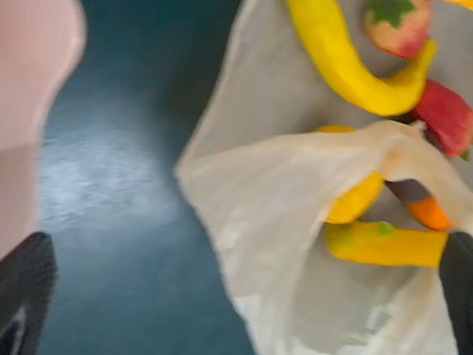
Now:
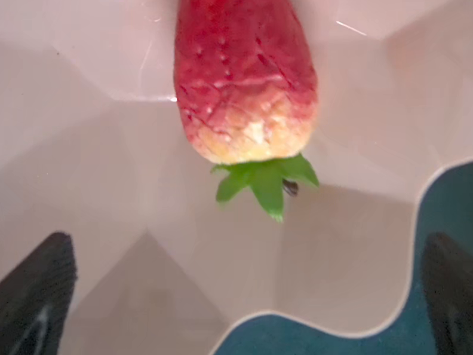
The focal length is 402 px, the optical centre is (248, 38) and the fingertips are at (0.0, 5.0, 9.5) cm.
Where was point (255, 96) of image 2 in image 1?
out of view
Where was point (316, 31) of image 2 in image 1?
out of view
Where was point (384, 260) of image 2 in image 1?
[13, 201]
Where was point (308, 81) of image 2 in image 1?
out of view
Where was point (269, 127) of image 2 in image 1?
out of view
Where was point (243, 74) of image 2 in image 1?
out of view
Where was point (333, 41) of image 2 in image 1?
out of view
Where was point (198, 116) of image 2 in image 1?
out of view
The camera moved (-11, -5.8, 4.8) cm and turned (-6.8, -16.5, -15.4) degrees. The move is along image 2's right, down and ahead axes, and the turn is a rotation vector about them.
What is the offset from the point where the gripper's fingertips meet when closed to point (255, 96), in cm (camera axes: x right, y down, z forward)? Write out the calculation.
Same point in image 1: out of view, so can't triangulate
Depth ≈ 13.0 cm
Right of the camera = (x - centre x) · depth / focal length = (255 - 248) · 13.0 / 402 = 0.2 cm
Down from the camera = (y - centre y) · depth / focal length = (96 - 38) · 13.0 / 402 = 1.9 cm
Offset = (right, down, depth) - fingertips = (0.2, 1.9, 13.0) - (0.0, 5.0, 9.5) = (0.2, -3.1, 3.5) cm
Between the fingers? no
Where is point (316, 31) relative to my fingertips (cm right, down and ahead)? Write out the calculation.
Same point in image 1: out of view, so can't triangulate
Depth ≈ 16.4 cm
Right of the camera = (x - centre x) · depth / focal length = (316 - 248) · 16.4 / 402 = 2.8 cm
Down from the camera = (y - centre y) · depth / focal length = (31 - 38) · 16.4 / 402 = -0.3 cm
Offset = (right, down, depth) - fingertips = (2.8, -0.3, 16.4) - (0.0, 5.0, 9.5) = (2.8, -5.3, 6.9) cm
Between the fingers? no
